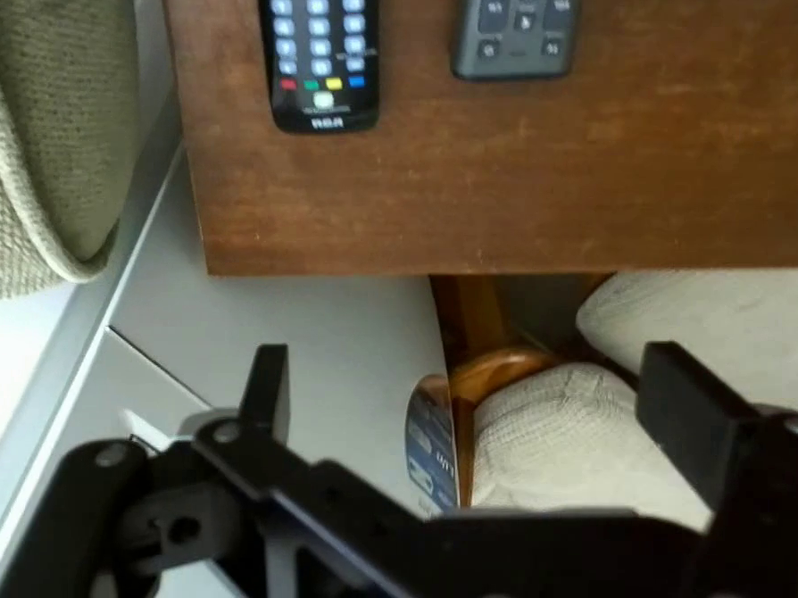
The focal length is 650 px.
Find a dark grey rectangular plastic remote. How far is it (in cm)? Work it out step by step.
Location: (519, 14)
Opposite edges: (464, 7), (575, 25)
Apparent size = √((575 − 464)² + (25 − 7)²) = 112 px
Physical size ≈ 4.7 cm
Depth = focal length × physical size / apparent size = 650 × 4.7 / 112 = 27.3 cm
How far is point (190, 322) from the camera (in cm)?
38.8
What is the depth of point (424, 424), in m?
0.693
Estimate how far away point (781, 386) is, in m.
0.680
